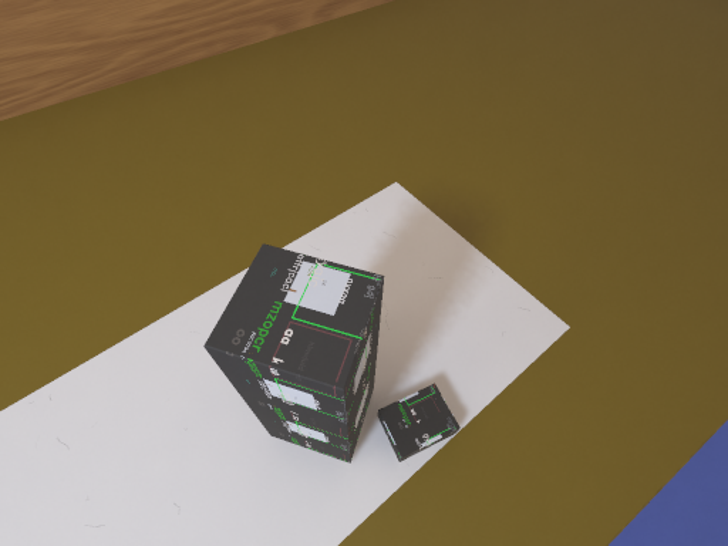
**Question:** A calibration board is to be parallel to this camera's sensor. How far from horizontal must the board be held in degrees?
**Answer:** 34

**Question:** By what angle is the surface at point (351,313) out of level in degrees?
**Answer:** 0

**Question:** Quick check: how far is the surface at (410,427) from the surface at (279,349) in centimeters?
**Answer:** 19.5

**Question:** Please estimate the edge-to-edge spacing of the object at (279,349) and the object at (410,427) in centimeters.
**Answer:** 1.1

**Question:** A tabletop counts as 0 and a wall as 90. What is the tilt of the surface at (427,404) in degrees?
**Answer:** 0

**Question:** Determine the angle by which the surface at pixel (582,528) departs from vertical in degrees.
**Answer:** 90

